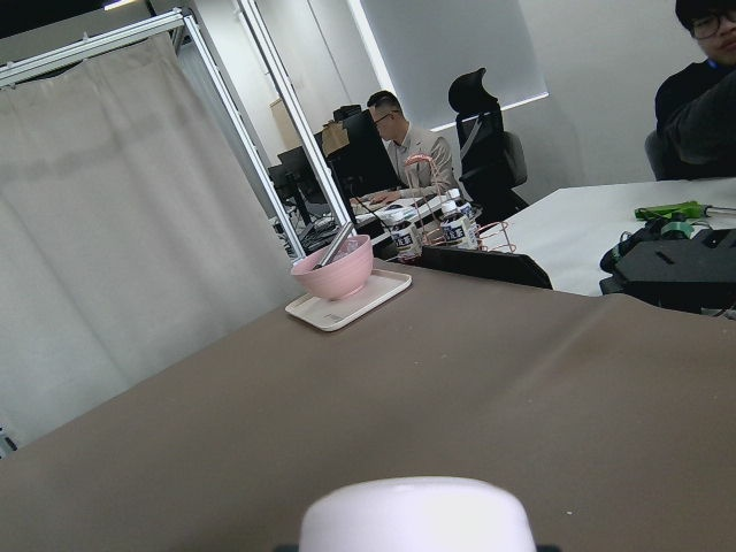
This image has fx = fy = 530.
Input: depth from camera for the point at (82, 253)
A rough figure will do. Use a full sentence.
Output: Relative to the camera, the point at (82, 253) sits at a depth of 173 cm.
Input: Give me the depth of the point at (242, 478). A rough figure will do. Use a full sentence.
Output: The camera is separated from the point at (242, 478) by 68 cm.
Input: the camera and the point at (677, 505) less than 20 cm apart? Reply YES or NO.
Output: NO.
Input: At what distance from the camera does the point at (236, 457) appear? A rough figure will do. Use a full sentence.
Output: From the viewpoint of this photo, the point at (236, 457) is 73 cm away.
Input: What's the distance to the point at (591, 229) from the camera position? A rough figure will do. Use a full sentence.
Output: The distance from the camera to the point at (591, 229) is 124 cm.
Input: At what distance from the camera does the point at (188, 436) appear? A rough figure will do. Use a full sentence.
Output: Relative to the camera, the point at (188, 436) sits at a depth of 87 cm.
